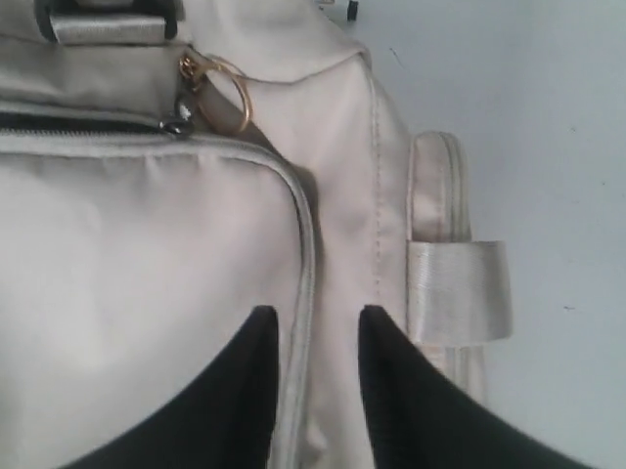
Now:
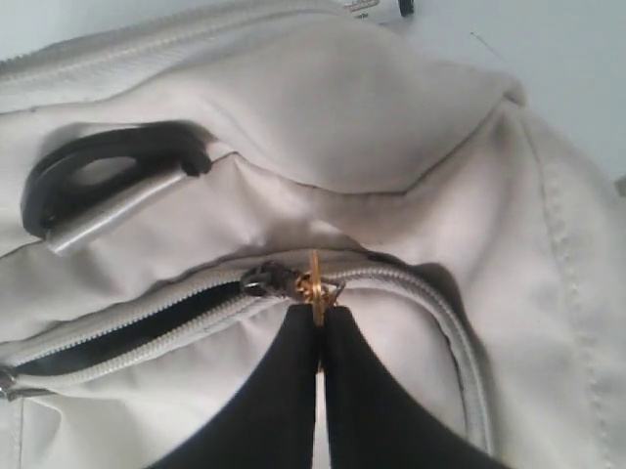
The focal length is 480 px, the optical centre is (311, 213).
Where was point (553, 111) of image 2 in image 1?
[431, 121]
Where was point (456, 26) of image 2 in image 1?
[383, 42]
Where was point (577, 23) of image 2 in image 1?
[461, 66]
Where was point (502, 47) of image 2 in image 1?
[410, 66]
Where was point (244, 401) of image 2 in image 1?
on the gripper
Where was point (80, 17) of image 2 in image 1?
out of view
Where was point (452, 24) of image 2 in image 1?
[381, 39]
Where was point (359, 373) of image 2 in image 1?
on the gripper
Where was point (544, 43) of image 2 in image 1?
[437, 73]
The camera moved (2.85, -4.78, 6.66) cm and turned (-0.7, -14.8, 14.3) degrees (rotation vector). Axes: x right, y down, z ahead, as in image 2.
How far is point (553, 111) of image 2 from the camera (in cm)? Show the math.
In image 1: (431, 121)
Lens distortion: small
Corrected for the turn = (431, 121) rotated by (0.7, 14.8, -14.3) degrees = (543, 59)
Parallax in y = 59 - 111 = -52 px
Pixels from centre = 59 - 213 = -154 px
Depth = (focal length * move down - pixels from centre * move ahead) / parallax = (480 * (-4.78) - (-154) * 6.66) / (-52) = (-2294.4 - (-1025.64)) / (-52) = -1268.76 / (-52) = 24.4 cm
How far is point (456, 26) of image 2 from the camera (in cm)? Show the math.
In image 1: (383, 42)
Lens distortion: small
Corrected for the turn = (383, 42) rotated by (0.7, 14.8, -14.3) degrees = (467, -5)
Parallax in y = -5 - 26 = -31 px
Pixels from centre = -5 - 213 = -218 px
Depth = (focal length * move down - pixels from centre * move ahead) / parallax = (480 * (-4.78) - (-218) * 6.66) / (-31) = (-2294.4 - (-1451.88)) / (-31) = -842.52 / (-31) = 27.2 cm
